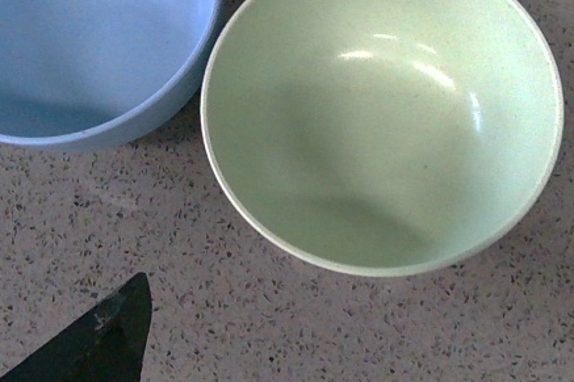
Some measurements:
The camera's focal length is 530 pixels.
<question>The green bowl at pixel 384,101 is on the left or the right of the end effector? Tell me briefly.</question>
<answer>I'm going with right.</answer>
<question>how much the gripper must go left-right, up-down and front-back for touching the blue bowl at pixel 66,12? Tell me briefly.</question>
<answer>Looks like 0.136 m left, 0.006 m up and 0.198 m forward.</answer>
<question>How far ahead of your fingertips is the green bowl at pixel 384,101, counting only the way the gripper faces? Tell me briefly.</question>
<answer>0.158 m from the fingertips.</answer>
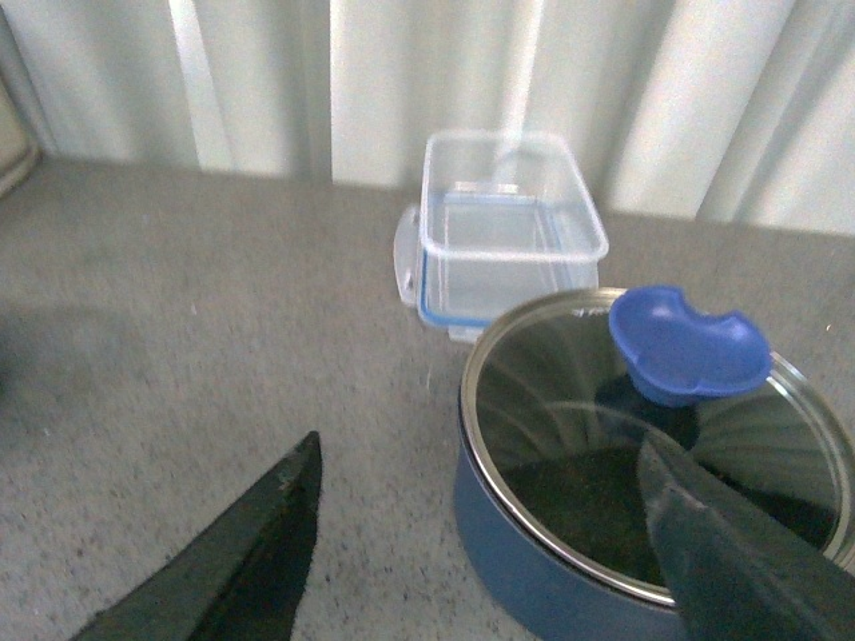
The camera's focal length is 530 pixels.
<question>The blue bowl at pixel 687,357 is on the left or the right of the end effector? Tell me briefly.</question>
<answer>I'm going with right.</answer>
<question>How far ahead of your fingertips is the blue bowl, counting only the way the gripper faces? Tell me briefly.</question>
<answer>0.115 m from the fingertips.</answer>
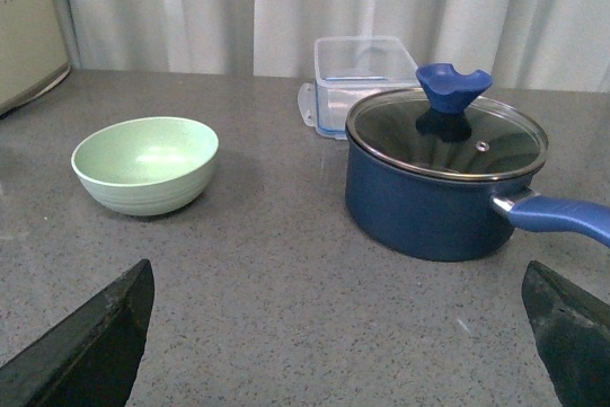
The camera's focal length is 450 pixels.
<question>The green bowl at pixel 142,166 is on the left or the right of the end effector? Tell me briefly.</question>
<answer>I'm going with left.</answer>
<question>How far ahead of your fingertips is the green bowl, counting only the way the gripper faces? Tell me briefly.</question>
<answer>0.344 m from the fingertips.</answer>
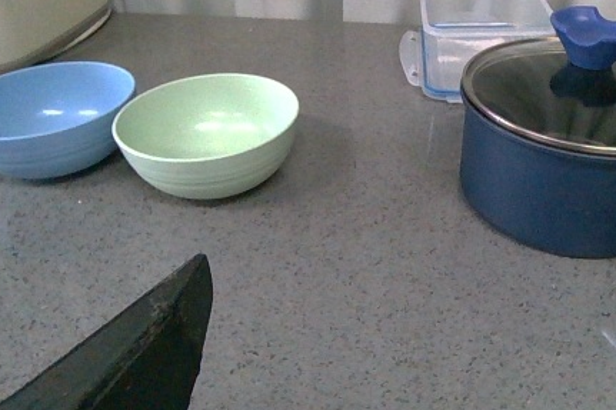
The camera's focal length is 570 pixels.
<question>The green bowl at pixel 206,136 is on the left or the right of the end effector? Tell me briefly.</question>
<answer>I'm going with left.</answer>
<question>How far ahead of your fingertips is the green bowl, counting only the way the gripper faces? Tell me briefly.</question>
<answer>0.345 m from the fingertips.</answer>
